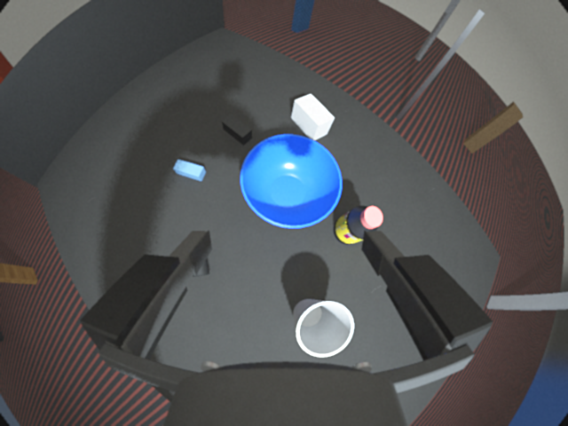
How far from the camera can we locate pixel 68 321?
0.787 metres

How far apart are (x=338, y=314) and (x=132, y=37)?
790 millimetres

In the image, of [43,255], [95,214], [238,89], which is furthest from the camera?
[43,255]

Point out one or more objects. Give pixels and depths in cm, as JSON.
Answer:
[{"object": "bottle", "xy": [357, 224], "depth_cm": 30.7}, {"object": "bowl", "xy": [290, 181], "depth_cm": 40.4}, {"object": "box", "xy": [311, 117], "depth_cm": 38.4}, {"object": "cup", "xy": [322, 327], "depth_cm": 31.7}, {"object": "block", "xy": [189, 169], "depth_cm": 37.2}]

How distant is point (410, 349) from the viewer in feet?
1.120

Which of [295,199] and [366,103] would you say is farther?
[366,103]

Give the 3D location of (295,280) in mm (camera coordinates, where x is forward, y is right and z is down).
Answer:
(362, 21, 118)

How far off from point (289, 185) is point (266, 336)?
27.9 centimetres

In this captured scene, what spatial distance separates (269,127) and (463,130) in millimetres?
2242

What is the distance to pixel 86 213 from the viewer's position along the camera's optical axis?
34.5 cm

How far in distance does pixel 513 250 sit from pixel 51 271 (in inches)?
157.05

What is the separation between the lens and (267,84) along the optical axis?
472mm

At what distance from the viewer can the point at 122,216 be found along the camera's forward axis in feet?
1.167

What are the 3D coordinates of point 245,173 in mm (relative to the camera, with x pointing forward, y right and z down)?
(346, -63, -65)

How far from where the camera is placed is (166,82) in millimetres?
452

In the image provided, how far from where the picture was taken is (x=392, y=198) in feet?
1.388

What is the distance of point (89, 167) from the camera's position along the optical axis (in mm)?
372
